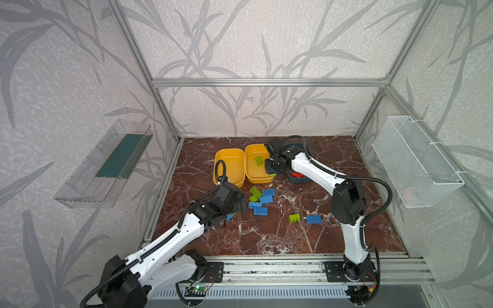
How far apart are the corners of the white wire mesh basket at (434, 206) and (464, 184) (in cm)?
14.3
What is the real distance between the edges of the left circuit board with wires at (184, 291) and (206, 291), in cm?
8.2
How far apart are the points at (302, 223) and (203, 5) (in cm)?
100.3
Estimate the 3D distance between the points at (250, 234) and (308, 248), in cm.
25.6
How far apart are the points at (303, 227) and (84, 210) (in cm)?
83.0
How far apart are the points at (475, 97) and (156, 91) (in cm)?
128.4
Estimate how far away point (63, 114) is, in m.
0.553
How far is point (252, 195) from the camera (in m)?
0.954
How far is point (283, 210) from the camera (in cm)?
92.1
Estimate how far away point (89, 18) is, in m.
0.636
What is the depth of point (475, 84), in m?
0.594
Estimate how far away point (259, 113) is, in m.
1.136
